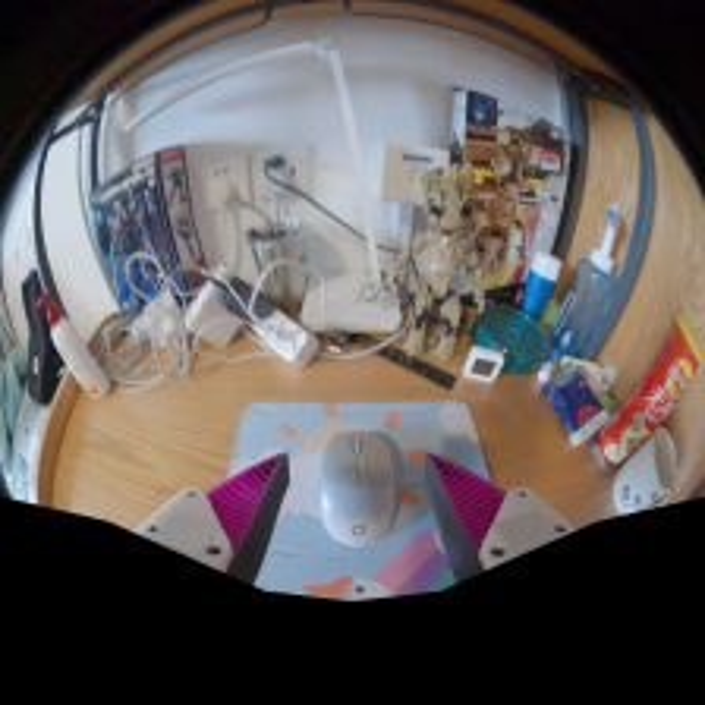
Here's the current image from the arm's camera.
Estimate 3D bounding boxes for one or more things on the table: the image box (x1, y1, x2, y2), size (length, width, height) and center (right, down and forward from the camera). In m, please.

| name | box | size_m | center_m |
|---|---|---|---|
| small white digital clock | [463, 346, 504, 381] | [0.048, 0.014, 0.043] | [0.161, 0.017, 0.315] |
| white power strip | [255, 312, 318, 368] | [0.078, 0.039, 0.047] | [-0.084, -0.012, 0.343] |

